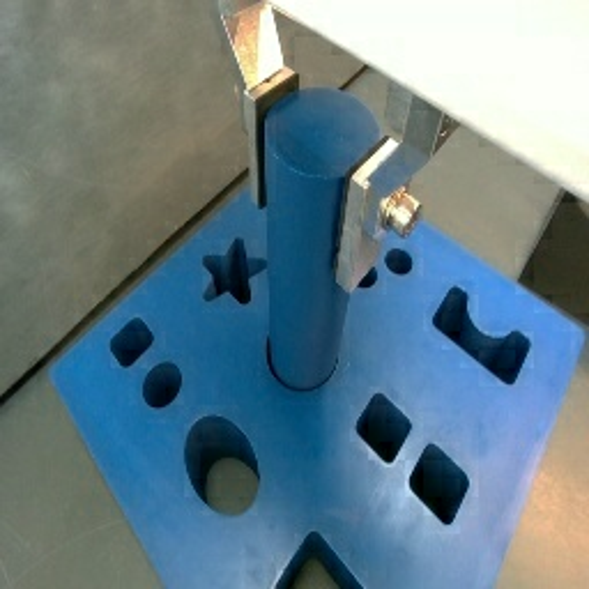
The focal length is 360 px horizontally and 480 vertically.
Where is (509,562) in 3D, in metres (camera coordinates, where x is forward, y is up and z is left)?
(0.201, -0.112, -0.125)

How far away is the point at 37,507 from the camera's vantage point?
226mm

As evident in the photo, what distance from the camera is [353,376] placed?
20.4cm

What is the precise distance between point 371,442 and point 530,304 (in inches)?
4.65

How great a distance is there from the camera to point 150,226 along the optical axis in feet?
0.983

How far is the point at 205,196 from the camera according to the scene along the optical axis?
32.4 centimetres

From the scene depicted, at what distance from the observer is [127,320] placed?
22.8 centimetres

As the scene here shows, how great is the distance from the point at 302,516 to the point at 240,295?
14.1 centimetres

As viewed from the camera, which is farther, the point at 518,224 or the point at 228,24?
the point at 518,224

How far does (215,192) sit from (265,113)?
0.209 m

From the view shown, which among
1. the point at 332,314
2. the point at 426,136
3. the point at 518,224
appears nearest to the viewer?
the point at 426,136

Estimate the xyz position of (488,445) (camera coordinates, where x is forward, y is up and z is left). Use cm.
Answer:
(18.3, -5.7, -10.3)

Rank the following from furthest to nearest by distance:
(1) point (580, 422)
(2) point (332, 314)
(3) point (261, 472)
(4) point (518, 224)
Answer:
(4) point (518, 224) → (1) point (580, 422) → (3) point (261, 472) → (2) point (332, 314)

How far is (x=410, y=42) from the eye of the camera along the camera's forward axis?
0.077 m

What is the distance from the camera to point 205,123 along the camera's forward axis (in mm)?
326

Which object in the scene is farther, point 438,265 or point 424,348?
point 438,265

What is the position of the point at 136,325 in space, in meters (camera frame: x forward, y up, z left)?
(0.232, -0.014, 0.097)

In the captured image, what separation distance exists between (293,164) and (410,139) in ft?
0.120

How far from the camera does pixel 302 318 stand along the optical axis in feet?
0.514

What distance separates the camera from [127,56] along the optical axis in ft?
0.957

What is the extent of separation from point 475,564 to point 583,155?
147mm

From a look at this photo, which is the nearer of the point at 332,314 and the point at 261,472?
the point at 332,314

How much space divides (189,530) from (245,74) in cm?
15.1
